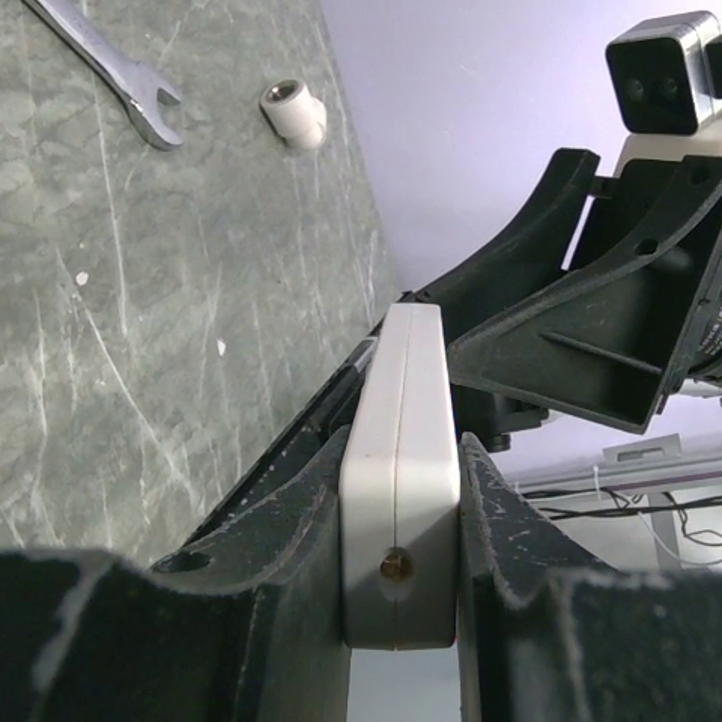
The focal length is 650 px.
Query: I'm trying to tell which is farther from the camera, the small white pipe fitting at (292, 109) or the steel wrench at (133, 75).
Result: the small white pipe fitting
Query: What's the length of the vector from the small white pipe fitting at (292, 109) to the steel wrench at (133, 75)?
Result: approx. 175 mm
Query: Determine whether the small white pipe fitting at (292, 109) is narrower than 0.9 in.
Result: no
